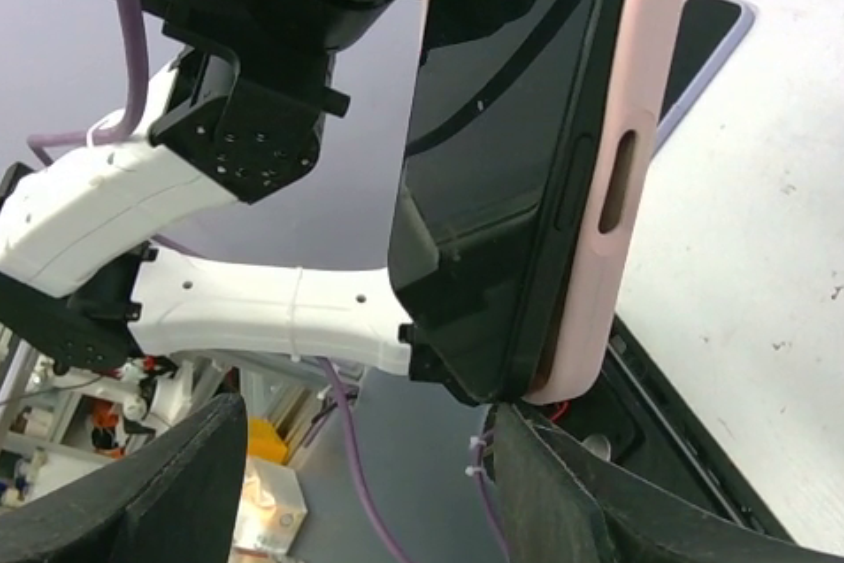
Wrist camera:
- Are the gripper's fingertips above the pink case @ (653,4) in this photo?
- Nope.
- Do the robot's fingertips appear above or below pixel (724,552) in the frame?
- Above.
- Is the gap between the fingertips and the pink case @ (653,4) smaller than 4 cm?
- Nope.
